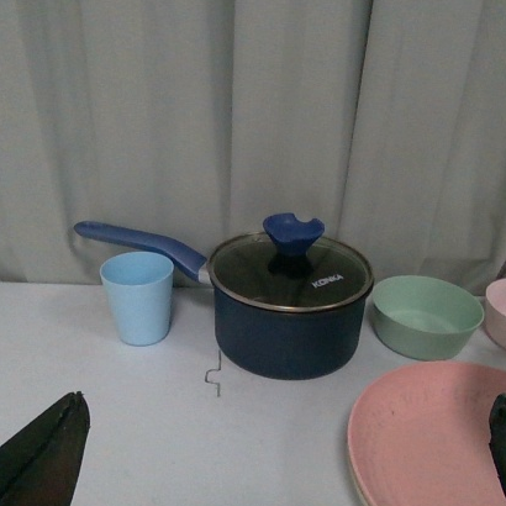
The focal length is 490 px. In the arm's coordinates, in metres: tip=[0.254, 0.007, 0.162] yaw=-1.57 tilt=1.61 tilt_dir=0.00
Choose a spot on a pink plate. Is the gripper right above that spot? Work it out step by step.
Pink plate: pixel (432, 459)
Spot straight below the gripper: below the picture
Offset right in the picture ≈ 0.163 m
Offset up in the picture ≈ 0.212 m
Picture right, in the arm's axes = (cos(yaw), sin(yaw)) = (cos(-1.57), sin(-1.57)) = (0.001, -1.000)
Picture up, in the arm's axes = (-sin(yaw), cos(yaw)) = (1.000, 0.001)
Move = offset right × picture right + offset up × picture up = 0.163 × (0.001, -1.000) + 0.212 × (1.000, 0.001) = (0.212, -0.163) m
Target = tip + move = (0.254, 0.007) + (0.212, -0.163) = (0.466, -0.156) m
Distance to move = √(0.212² + (-0.163)²) = 0.267 m
Lined up (within 0.02 m)? 0.267 ≥ 0.02, so no
